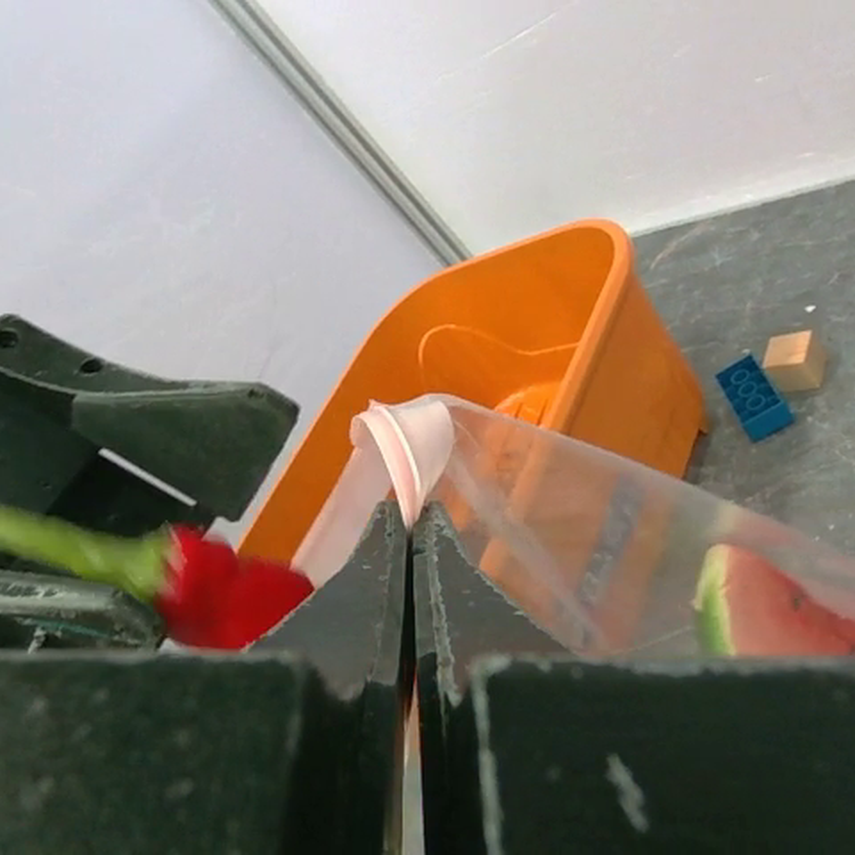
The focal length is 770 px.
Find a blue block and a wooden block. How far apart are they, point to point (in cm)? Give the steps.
Blue block: pixel (756, 401), depth ≈ 53.3 cm
Wooden block: pixel (793, 366), depth ≈ 51.9 cm
Gap across the image ≈ 3.1 cm
Depth gap = 53.3 - 51.9 = 1.4 cm
Straight-line distance = √(gap across the image² + depth gap²) = √(3.1² + 1.4²) = 3.4 cm
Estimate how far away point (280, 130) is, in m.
0.903
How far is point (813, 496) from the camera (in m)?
0.478
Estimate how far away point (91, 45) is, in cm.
77.9
